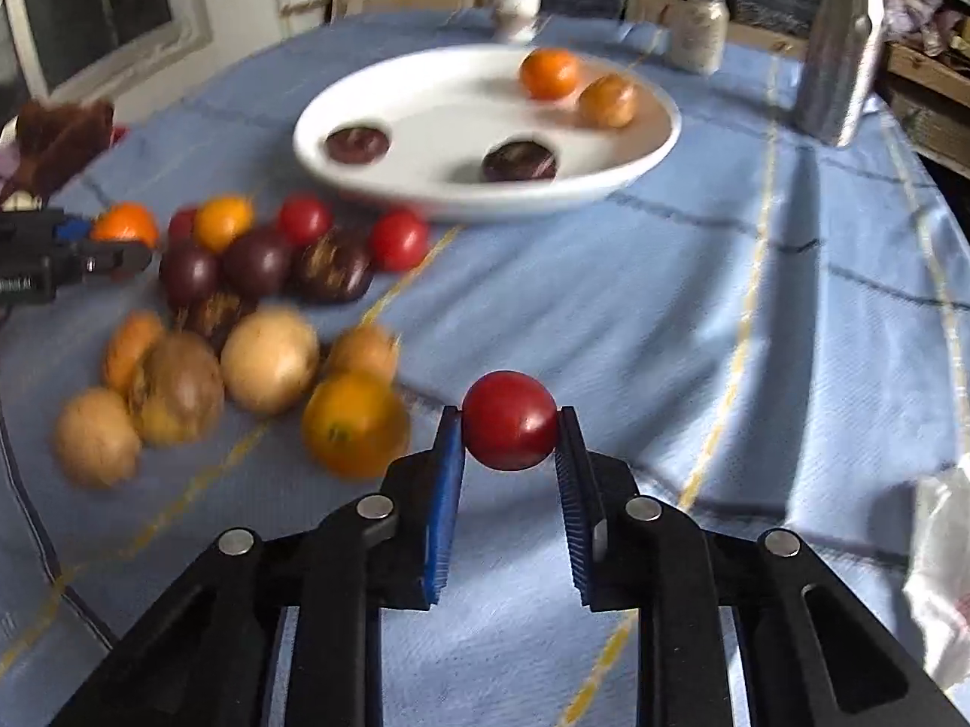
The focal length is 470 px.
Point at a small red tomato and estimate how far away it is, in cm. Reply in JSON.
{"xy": [510, 420], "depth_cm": 10.9}
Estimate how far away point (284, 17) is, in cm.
125.9
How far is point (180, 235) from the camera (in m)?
0.22
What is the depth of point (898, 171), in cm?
30.1
